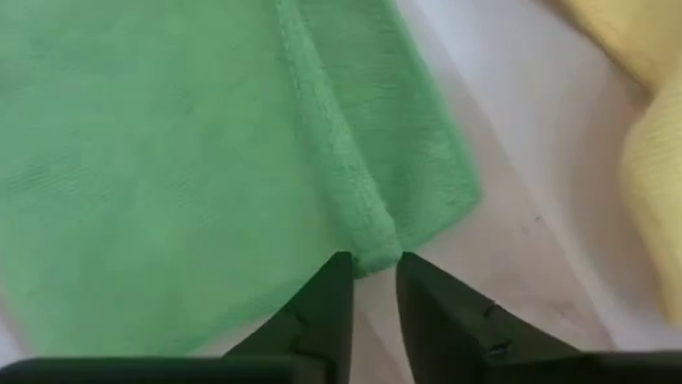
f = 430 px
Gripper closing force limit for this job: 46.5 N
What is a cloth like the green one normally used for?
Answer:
It is normally used for wiping or drying things.
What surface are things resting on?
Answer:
A pale, whitish surface
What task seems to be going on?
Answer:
The gripper seems to be folding or unfolding a green cloth.
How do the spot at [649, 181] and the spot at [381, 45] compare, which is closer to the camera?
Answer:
spot at [649, 181]
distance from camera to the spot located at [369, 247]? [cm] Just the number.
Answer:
14.1
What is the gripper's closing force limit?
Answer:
The closing force limit is 46.5 N.
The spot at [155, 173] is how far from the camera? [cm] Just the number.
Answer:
14.1
